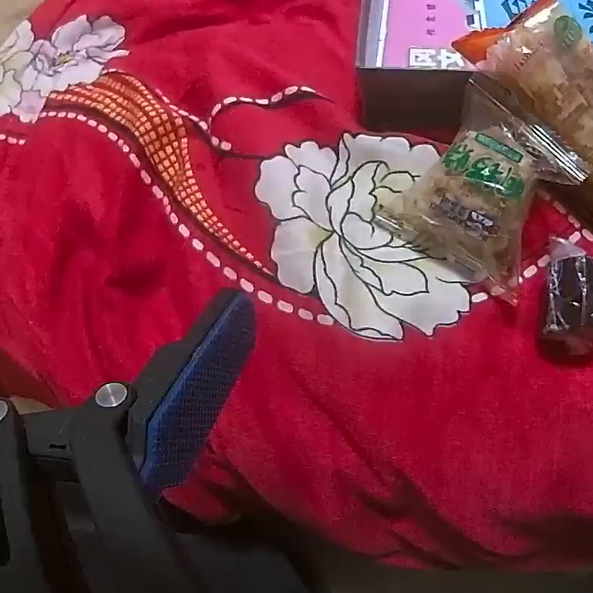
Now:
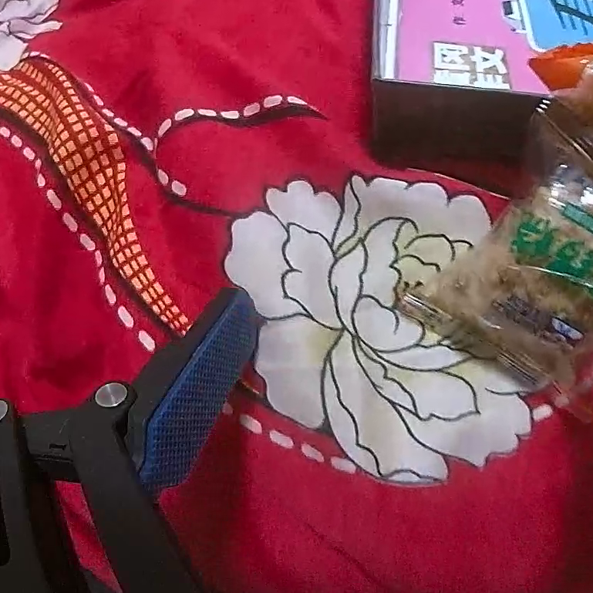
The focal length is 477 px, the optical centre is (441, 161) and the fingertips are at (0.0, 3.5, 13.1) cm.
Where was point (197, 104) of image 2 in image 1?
[239, 94]
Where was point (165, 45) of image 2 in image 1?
[215, 60]
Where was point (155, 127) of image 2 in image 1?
[209, 110]
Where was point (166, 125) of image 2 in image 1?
[217, 107]
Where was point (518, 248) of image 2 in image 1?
[446, 165]
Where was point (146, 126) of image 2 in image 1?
[203, 113]
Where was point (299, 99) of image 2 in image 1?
[309, 88]
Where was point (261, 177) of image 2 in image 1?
[282, 137]
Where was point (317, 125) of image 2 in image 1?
[323, 105]
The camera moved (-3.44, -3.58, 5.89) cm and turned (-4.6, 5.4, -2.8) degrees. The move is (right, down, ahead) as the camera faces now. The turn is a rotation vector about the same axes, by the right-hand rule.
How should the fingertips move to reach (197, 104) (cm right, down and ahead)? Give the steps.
In image 1: (239, 94)
Lens distortion: noticeable, but triangulation still works here
Without the rotation = (239, 94) rotated by (4.6, -5.4, 2.8) degrees = (185, 39)
Parallax in y = 39 - 104 = -65 px
Pixels from centre = 39 - 161 = -122 px
Depth = (focal length * move down - pixels from centre * move ahead) / parallax = (477 * (-3.58) - (-122) * 5.89) / (-65) = (-1707.66 - (-718.58)) / (-65) = -989.08 / (-65) = 15.2 cm
Right of the camera ≈ -8.6 cm
Down from the camera ≈ -2.0 cm
Offset = (right, down, depth) - fingertips = (-8.6, -2.0, 15.2) - (0.0, 3.5, 13.1) = (-8.6, -5.5, 2.1) cm
Between the fingers? no
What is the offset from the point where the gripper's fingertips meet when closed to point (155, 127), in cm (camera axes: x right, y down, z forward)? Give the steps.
In image 1: (209, 110)
Lens distortion: too large to triangulate
Estimated depth ≈ 13.9 cm
Right of the camera ≈ -9.6 cm
Down from the camera ≈ -1.2 cm
Offset = (right, down, depth) - fingertips = (-9.6, -1.2, 13.9) - (0.0, 3.5, 13.1) = (-9.6, -4.7, 0.8) cm
Between the fingers? no
